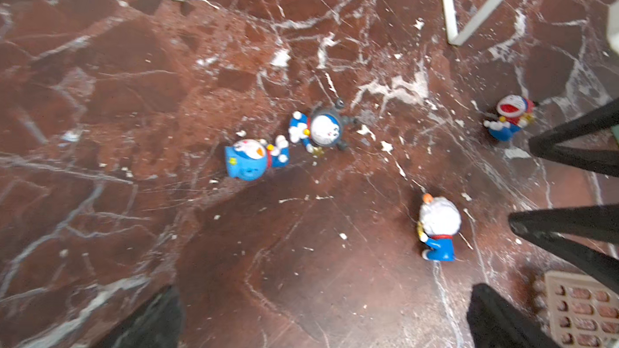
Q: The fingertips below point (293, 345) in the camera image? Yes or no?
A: No
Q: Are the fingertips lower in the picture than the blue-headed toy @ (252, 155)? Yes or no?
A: Yes
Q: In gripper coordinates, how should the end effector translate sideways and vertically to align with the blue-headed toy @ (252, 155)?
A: 5.0cm to the left; 2.1cm down
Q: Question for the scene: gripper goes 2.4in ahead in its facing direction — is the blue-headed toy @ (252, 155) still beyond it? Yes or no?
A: Yes
